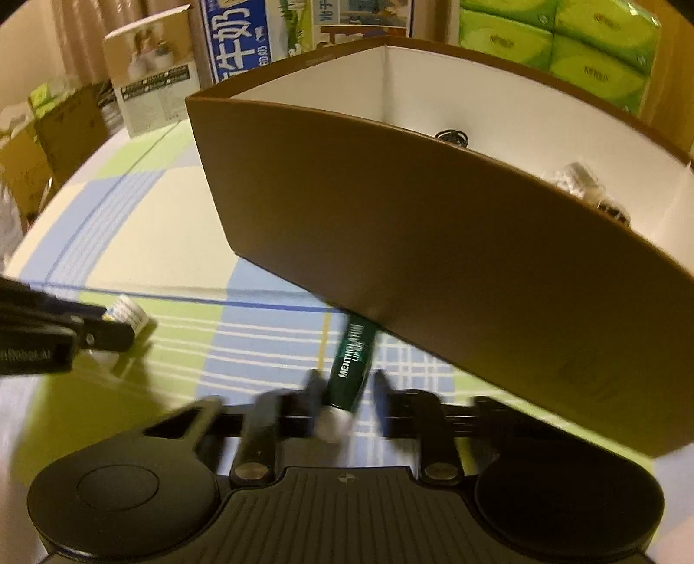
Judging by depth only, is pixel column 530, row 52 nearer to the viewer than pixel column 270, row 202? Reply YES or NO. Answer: NO.
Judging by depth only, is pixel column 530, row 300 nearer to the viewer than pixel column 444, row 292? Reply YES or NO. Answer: YES.
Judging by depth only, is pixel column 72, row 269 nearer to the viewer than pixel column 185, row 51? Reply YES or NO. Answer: YES.
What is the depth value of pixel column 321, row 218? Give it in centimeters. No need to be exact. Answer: 14
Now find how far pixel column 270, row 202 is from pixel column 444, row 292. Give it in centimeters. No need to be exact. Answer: 9
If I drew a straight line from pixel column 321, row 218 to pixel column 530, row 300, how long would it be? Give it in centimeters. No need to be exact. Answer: 9
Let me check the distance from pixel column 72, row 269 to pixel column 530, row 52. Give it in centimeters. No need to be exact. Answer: 56
